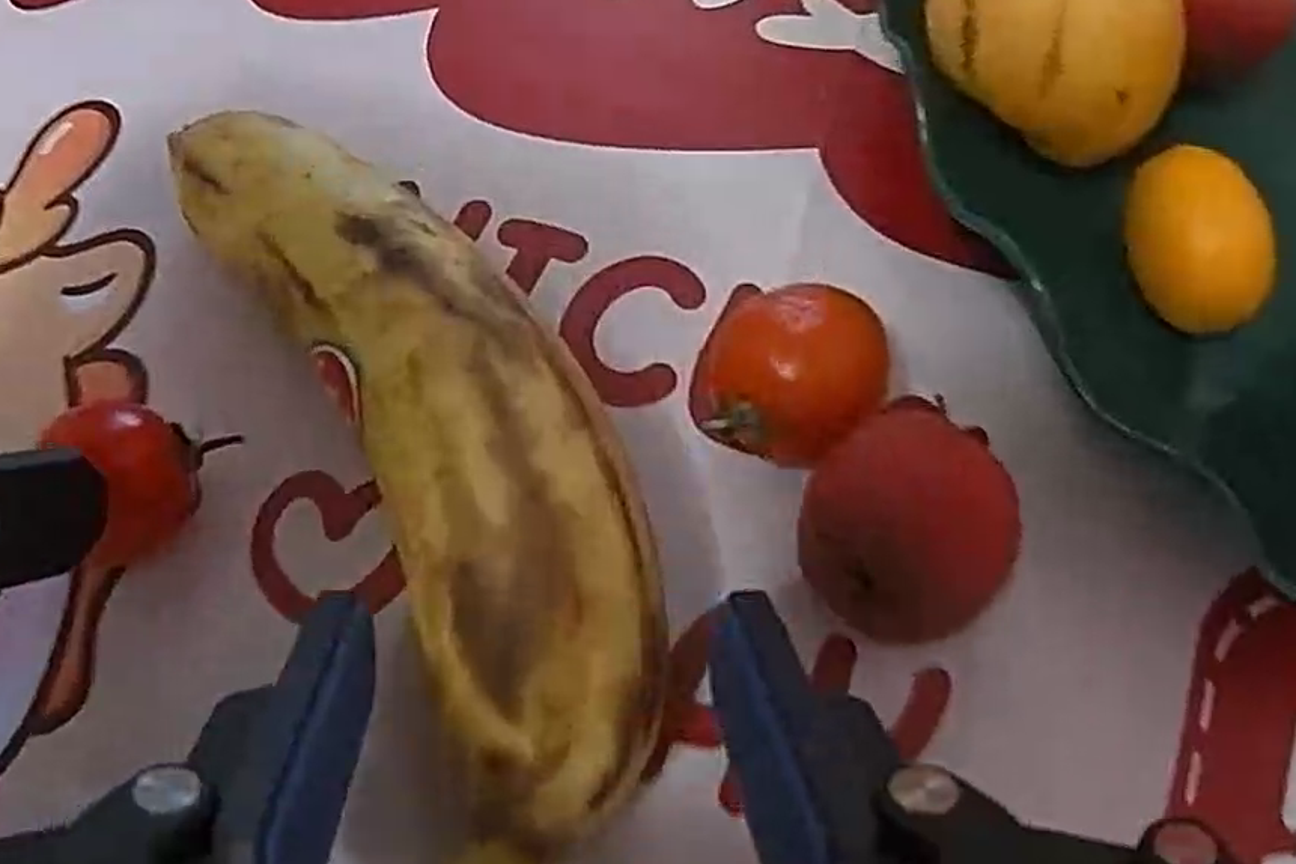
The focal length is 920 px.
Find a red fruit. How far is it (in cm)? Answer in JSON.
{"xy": [906, 520], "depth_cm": 11.5}
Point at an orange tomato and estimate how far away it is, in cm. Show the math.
Location: (792, 369)
Edge pixels: (703, 340), (884, 403)
Size in pixels = √((884 - 703)² + (403 - 340)²) = 192 px
Actual size ≈ 3.0 cm
Depth = focal length · actual size / size in pixels = 920 · 3.0 / 192 = 14.4 cm
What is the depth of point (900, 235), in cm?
17.0
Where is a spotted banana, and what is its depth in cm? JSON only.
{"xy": [455, 482], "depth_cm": 11.7}
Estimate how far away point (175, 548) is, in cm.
14.8
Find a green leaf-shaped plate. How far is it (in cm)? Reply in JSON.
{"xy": [1275, 392], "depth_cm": 13.8}
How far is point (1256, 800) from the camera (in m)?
0.111
